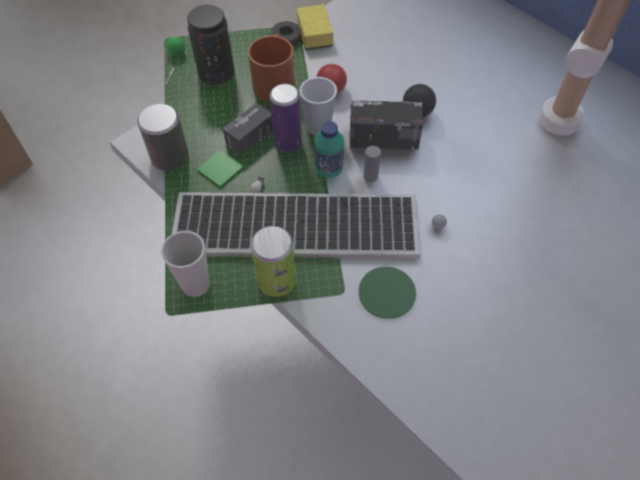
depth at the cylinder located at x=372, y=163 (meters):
1.16
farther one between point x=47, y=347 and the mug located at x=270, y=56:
point x=47, y=347
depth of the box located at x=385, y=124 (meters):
1.19
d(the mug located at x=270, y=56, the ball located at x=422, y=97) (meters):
0.33
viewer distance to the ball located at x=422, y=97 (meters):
1.24
